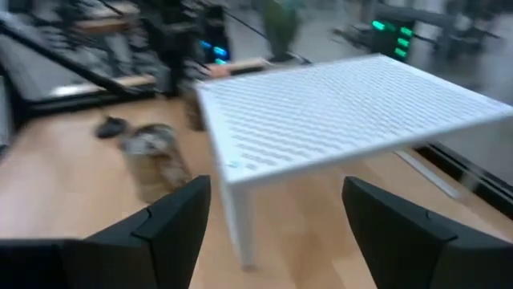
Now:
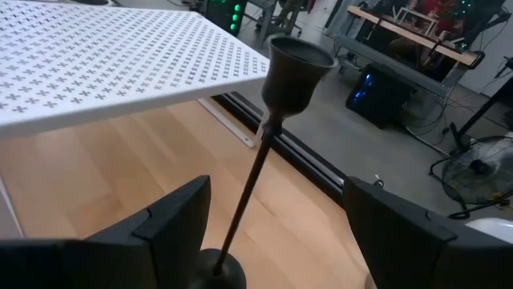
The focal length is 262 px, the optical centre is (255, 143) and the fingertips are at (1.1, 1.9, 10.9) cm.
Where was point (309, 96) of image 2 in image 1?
out of view
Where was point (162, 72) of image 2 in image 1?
[362, 124]
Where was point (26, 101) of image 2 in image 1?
[253, 159]
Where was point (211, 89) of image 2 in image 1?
[423, 138]
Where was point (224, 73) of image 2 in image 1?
[433, 119]
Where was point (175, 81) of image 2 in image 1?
[380, 132]
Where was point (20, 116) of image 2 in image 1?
[252, 172]
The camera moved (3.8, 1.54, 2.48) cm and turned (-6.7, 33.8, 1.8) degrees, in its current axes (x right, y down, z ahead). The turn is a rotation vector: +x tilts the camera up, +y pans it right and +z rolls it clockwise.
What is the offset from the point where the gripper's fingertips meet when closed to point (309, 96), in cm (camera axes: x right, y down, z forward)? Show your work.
In image 1: out of view, so can't triangulate
Estimated depth ≈ 12.1 cm
Right of the camera = (x - centre x) · depth / focal length = (309 - 255) · 12.1 / 262 = 2.5 cm
Down from the camera = (y - centre y) · depth / focal length = (96 - 143) · 12.1 / 262 = -2.2 cm
From the fingertips = (right, down, depth) - fingertips = (2.5, -2.2, 12.1) - (1.1, 1.9, 10.9) = (1.4, -4.1, 1.2) cm
Is that point where the fingertips would close? no
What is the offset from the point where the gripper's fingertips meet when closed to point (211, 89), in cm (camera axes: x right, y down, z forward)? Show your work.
In image 1: (423, 138)
Lens distortion: small
With the camera's turn undone = (423, 138) rotated by (6.7, -33.8, -1.8) degrees = (250, 107)
Shift in x = 250 - 211 = 39 px
Pixels from centre = 250 - 255 = -5 px
Depth = (focal length · move right - pixels from centre · move ahead) / shift = (262 · 3.8 - (-5) · 2.48) / 39 = (995.6 - (-12.4)) / 39 = 1008 / 39 = 25.8 cm
Right of the camera = (x - centre x) · depth / focal length = (211 - 255) · 25.8 / 262 = -4.3 cm
Down from the camera = (y - centre y) · depth / focal length = (89 - 143) · 25.8 / 262 = -5.3 cm
From the fingertips = (right, down, depth) - fingertips = (-4.3, -5.3, 25.8) - (1.1, 1.9, 10.9) = (-5.4, -7.2, 14.9) cm
Is that point where the fingertips would close? no
